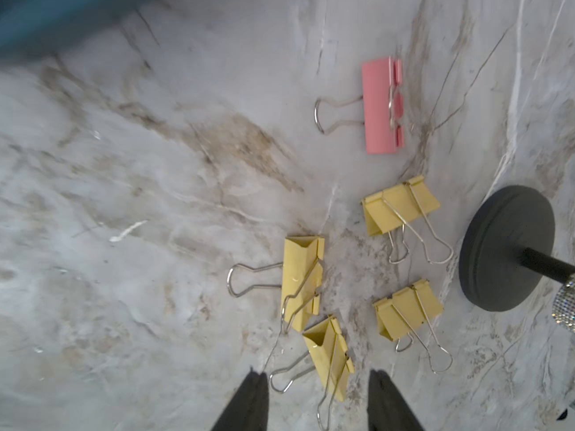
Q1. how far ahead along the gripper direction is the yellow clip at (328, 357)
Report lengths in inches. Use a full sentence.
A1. The gripper's remaining advance to be level with the yellow clip at (328, 357) is 3.0 inches.

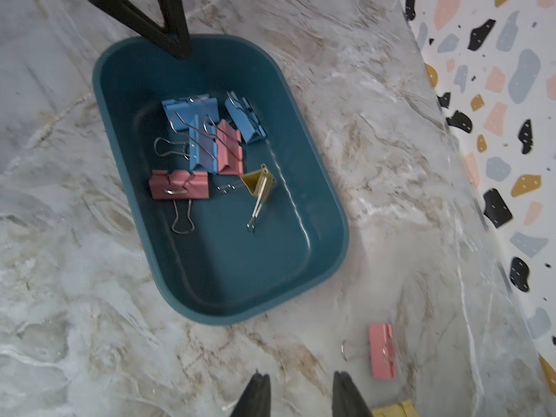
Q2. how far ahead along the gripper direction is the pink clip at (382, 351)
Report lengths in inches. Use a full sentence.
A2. The gripper's remaining advance to be level with the pink clip at (382, 351) is 5.3 inches.

